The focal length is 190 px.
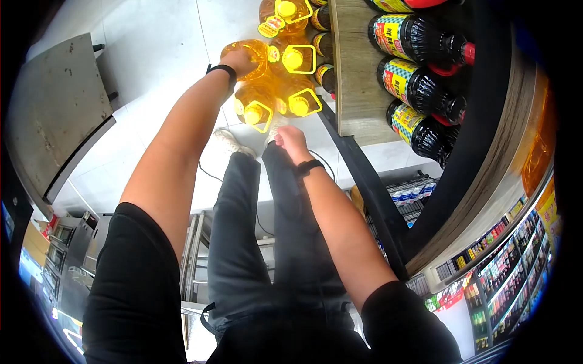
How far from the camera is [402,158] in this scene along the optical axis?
1.247 m

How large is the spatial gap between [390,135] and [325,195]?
12.07 inches

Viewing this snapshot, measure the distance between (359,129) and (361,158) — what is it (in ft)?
0.351

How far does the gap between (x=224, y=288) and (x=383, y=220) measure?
0.401m

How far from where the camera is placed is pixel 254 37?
665mm

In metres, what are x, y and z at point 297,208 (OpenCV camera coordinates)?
(0.028, 0.089, 0.458)

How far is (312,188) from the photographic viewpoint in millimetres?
399

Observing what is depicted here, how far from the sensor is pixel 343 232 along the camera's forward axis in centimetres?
31.6

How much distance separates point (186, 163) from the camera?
191 millimetres

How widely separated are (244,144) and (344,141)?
0.718 m

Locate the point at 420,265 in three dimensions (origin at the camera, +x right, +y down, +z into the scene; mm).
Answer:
(173, 120, 171)

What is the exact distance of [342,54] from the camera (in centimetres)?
33.2

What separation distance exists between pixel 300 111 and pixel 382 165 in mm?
920

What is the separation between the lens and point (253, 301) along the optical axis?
0.363 meters

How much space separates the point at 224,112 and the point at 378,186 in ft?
2.735

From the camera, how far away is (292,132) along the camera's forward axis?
47.9 cm

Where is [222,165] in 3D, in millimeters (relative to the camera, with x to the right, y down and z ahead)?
(-357, -40, 998)

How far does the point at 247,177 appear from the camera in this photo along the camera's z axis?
0.777 meters
